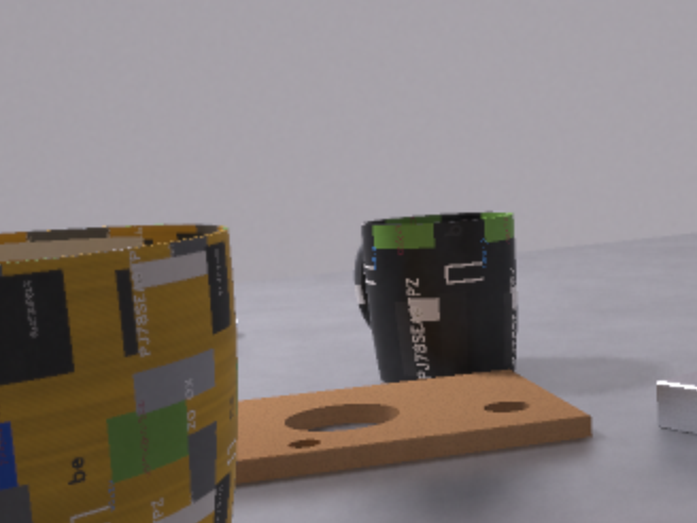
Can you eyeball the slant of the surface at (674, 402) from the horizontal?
90°

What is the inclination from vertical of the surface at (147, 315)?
2°

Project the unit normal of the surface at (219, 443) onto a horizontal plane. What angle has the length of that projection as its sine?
84°

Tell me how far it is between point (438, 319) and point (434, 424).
11.1 centimeters

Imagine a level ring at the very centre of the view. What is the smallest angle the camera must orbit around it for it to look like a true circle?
85°

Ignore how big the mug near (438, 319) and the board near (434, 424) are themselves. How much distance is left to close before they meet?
1.5 centimeters

